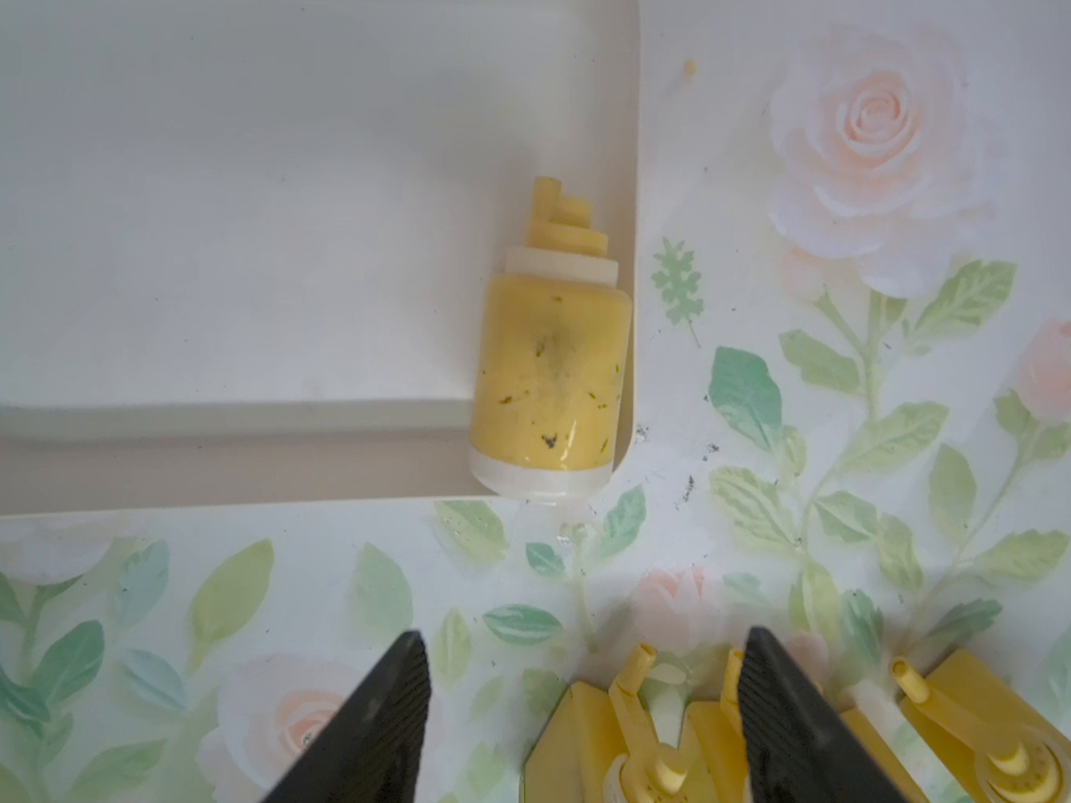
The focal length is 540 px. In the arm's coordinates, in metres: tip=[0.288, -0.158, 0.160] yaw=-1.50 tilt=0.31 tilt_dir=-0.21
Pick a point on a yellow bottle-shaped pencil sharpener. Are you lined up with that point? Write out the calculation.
Yellow bottle-shaped pencil sharpener: pixel (603, 781)
Going straight down, the gripper lands at: (571, 500)
Error right in the picture ≈ 0.013 m
Error up in the picture ≈ -0.124 m
Picture right, in the arm's axes = (cos(yaw), sin(yaw)) = (cos(-1.50), sin(-1.50)) = (0.071, -0.997)
Picture up, in the arm's axes = (-sin(yaw), cos(yaw)) = (0.997, 0.071)
Move = error right * picture right + error up * picture up = 0.013 * (0.071, -0.997) + (-0.124) * (0.997, 0.071) = (-0.123, -0.022) m
New position = tip + move = (0.288, -0.158) + (-0.123, -0.022) = (0.165, -0.180) m
Distance to move = sqrt((-0.123)^2 + (-0.022)^2) = 0.125 m
Lined up (within 0.02 m)? 0.125 >= 0.02, so no
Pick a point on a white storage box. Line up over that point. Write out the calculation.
White storage box: pixel (206, 129)
Going straight down, the gripper lands at: (571, 500)
Error right in the picture ≈ -0.137 m
Error up in the picture ≈ 0.116 m
Picture right, in the arm's axes = (cos(yaw), sin(yaw)) = (cos(-1.50), sin(-1.50)) = (0.071, -0.997)
Picture up, in the arm's axes = (-sin(yaw), cos(yaw)) = (0.997, 0.071)
Move = error right * picture right + error up * picture up = -0.137 * (0.071, -0.997) + 0.116 * (0.997, 0.071) = (0.106, 0.145) m
New position = tip + move = (0.288, -0.158) + (0.106, 0.145) = (0.394, -0.013) m
Distance to move = sqrt(0.106^2 + 0.145^2) = 0.180 m
Lined up before moving (within 0.02 m)? 0.180 >= 0.02, so no
